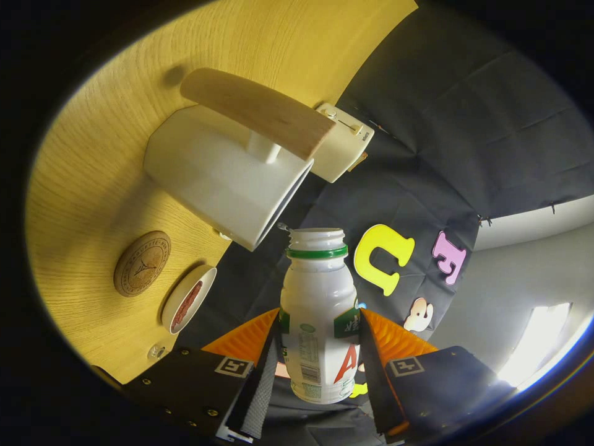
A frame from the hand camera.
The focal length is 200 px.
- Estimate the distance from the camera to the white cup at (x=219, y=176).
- Somewhere near 3.4 inches.
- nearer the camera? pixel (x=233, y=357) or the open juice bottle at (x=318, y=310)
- Pixel (x=233, y=357) is closest.
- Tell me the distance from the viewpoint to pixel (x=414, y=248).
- 30.6 inches, roughly.
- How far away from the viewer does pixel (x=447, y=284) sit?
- Maybe 31.0 inches.
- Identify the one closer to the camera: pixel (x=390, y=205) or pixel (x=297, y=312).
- The closer one is pixel (x=297, y=312).
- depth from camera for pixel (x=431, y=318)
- Estimated at 29.8 inches.
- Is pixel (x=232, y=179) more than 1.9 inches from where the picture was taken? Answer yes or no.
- yes
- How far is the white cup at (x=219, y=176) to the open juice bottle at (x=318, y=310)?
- Around 3.7 inches.
